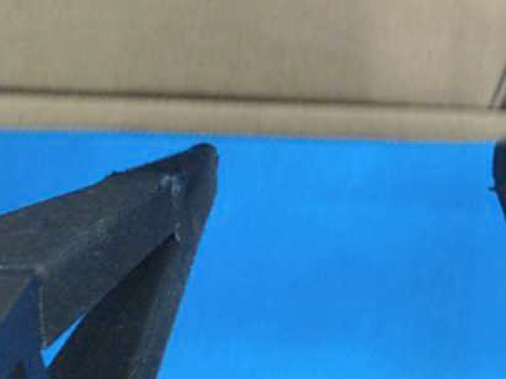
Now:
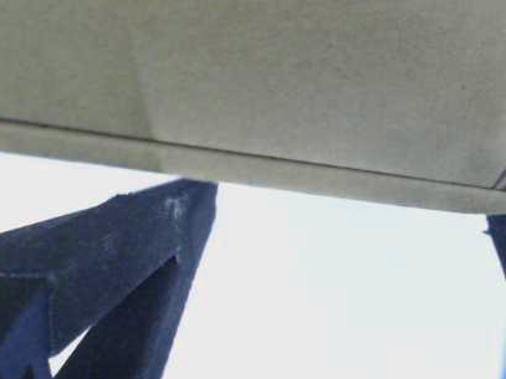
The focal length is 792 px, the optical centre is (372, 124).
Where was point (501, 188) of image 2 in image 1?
moved
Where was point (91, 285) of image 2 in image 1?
on the gripper
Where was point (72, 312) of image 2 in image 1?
on the gripper
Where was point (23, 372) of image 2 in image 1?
on the gripper
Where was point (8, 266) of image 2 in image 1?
on the gripper
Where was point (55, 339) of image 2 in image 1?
on the gripper
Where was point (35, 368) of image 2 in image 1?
on the gripper
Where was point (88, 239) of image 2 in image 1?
on the gripper
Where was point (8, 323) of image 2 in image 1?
on the gripper
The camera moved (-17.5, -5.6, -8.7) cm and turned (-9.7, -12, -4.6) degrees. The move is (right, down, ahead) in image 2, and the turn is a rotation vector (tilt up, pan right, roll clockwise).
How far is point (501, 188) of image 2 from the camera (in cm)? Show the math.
Same point in image 1: it moved, so can't triangulate
Estimated depth ≈ 12.7 cm
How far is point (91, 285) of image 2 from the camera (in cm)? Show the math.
Same point in image 1: it moves with the camera, so can't triangulate
Estimated depth ≈ 10.4 cm
